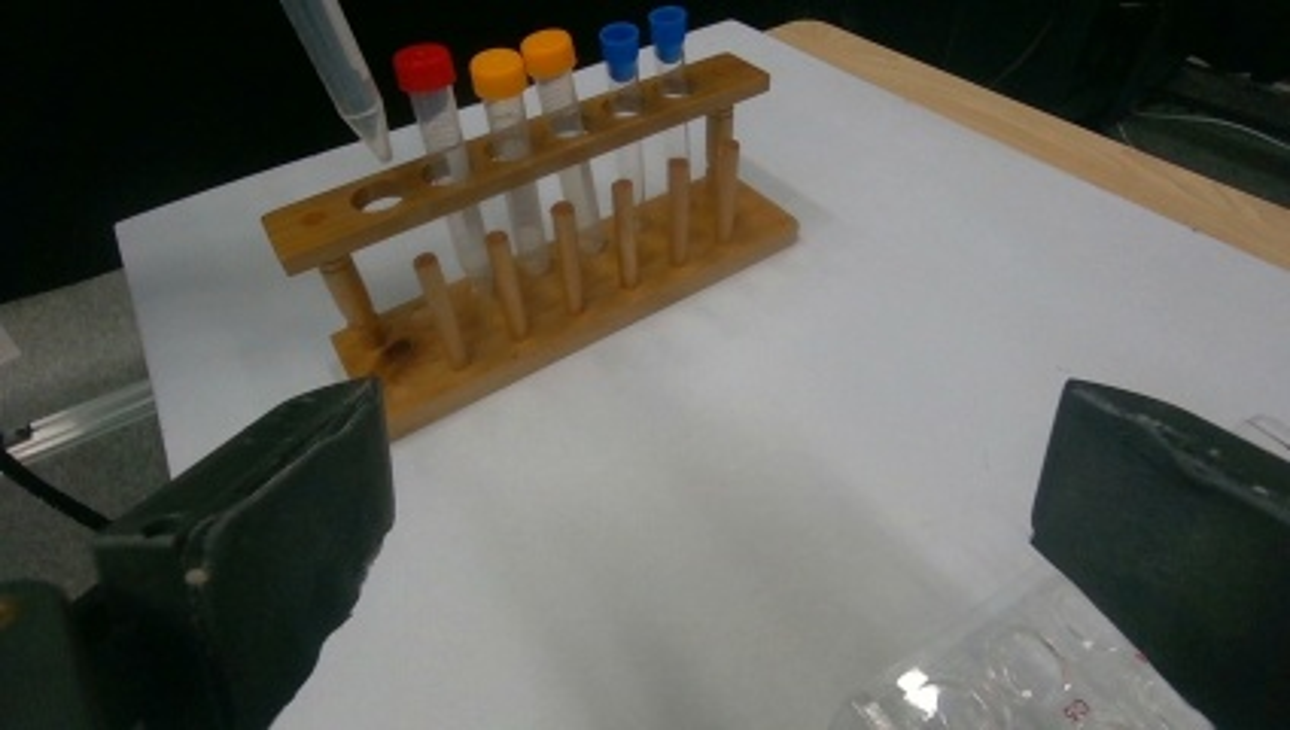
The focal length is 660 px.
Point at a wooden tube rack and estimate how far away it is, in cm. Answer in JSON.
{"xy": [445, 348], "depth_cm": 28.8}
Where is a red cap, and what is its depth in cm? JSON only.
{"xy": [424, 62], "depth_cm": 24.2}
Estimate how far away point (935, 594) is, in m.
0.231
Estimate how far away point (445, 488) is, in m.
0.271
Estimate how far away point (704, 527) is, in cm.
25.4
